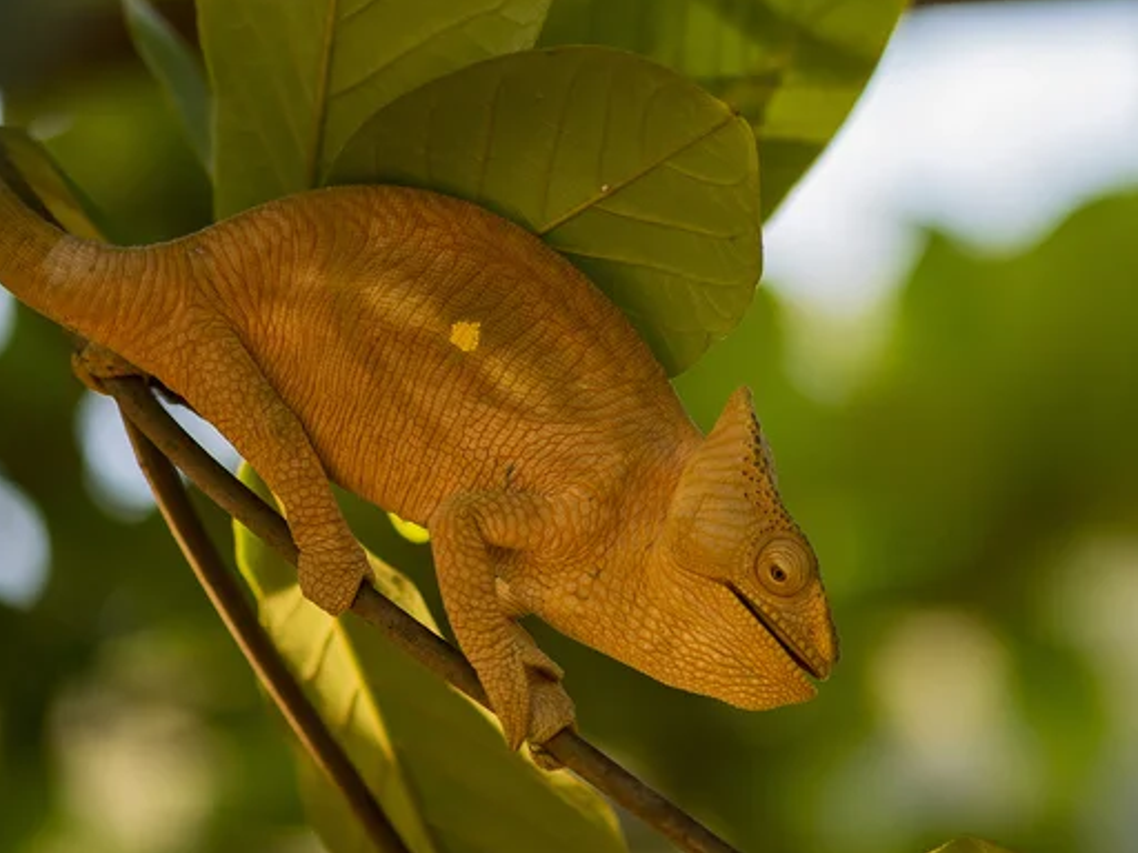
In this image, the depth of the green leaf at (592,176) is roughly 51 cm.
